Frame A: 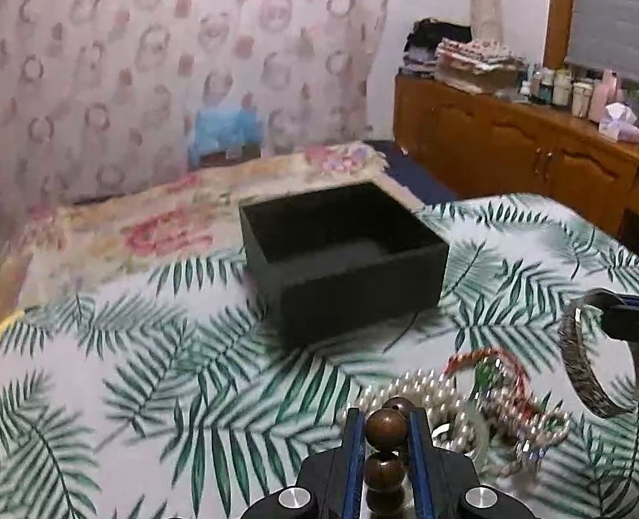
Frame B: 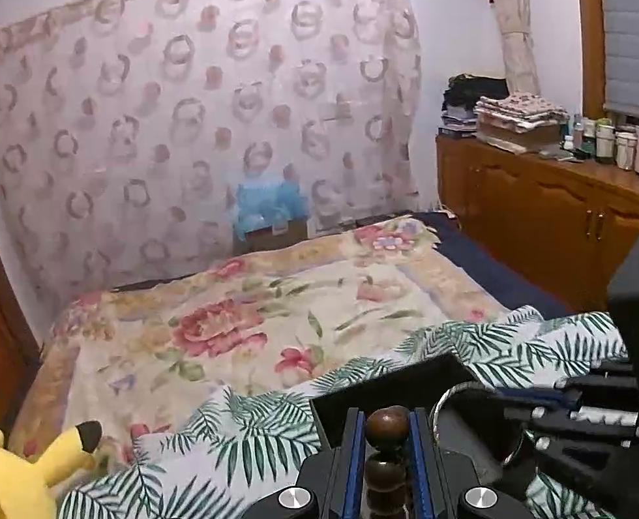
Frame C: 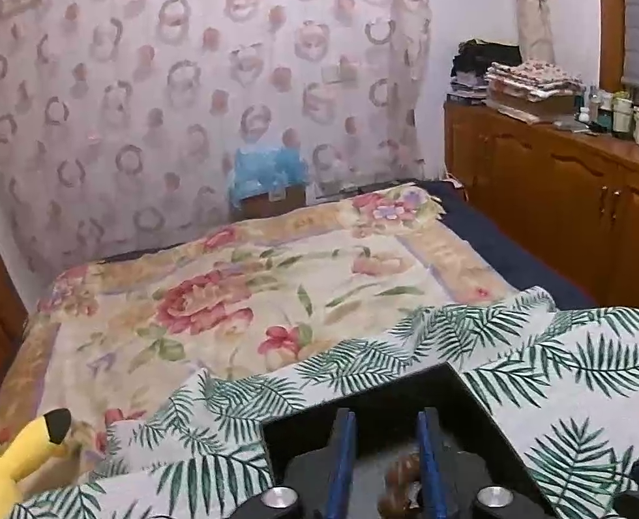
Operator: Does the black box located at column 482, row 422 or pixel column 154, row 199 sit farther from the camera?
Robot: Pixel column 154, row 199, by depth.
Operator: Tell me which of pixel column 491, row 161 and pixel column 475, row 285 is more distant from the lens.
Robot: That's pixel column 491, row 161.
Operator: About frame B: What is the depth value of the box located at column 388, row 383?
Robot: 0.310 meters from the camera.
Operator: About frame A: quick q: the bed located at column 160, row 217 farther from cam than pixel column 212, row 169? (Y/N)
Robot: N
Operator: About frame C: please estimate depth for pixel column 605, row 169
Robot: Depth: 1.106 meters.
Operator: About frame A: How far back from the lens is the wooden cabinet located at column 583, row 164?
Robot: Close to 1.159 meters.
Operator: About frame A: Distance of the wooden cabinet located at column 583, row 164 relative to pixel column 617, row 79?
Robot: Approximately 0.446 meters.
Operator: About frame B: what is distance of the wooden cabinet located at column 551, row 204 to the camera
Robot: It's 1.426 meters away.
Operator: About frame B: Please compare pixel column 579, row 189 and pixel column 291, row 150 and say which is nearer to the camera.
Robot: Pixel column 579, row 189 is the nearer one.
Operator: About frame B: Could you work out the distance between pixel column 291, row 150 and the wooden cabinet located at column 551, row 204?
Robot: About 1.269 meters.
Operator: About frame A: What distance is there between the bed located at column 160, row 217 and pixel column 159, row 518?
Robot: Around 1.105 meters.
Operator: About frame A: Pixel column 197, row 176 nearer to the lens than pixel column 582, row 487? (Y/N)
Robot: N
